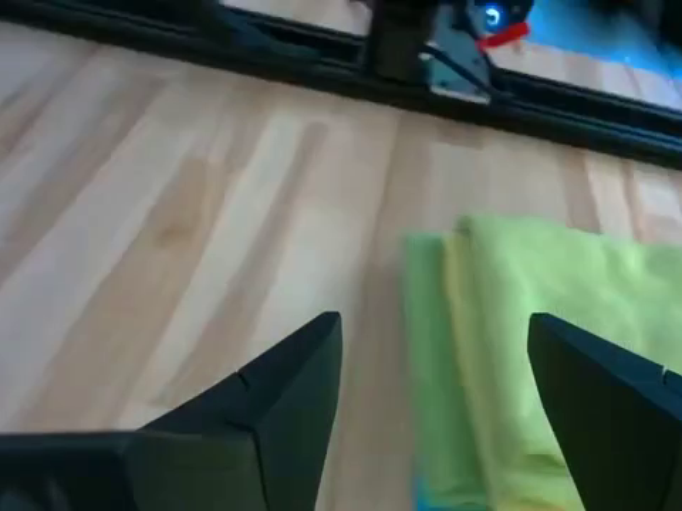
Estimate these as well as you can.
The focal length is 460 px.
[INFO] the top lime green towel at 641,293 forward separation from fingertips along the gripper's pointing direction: 130 millimeters
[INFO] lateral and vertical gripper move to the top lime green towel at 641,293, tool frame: right by 117 millimeters, down by 51 millimeters
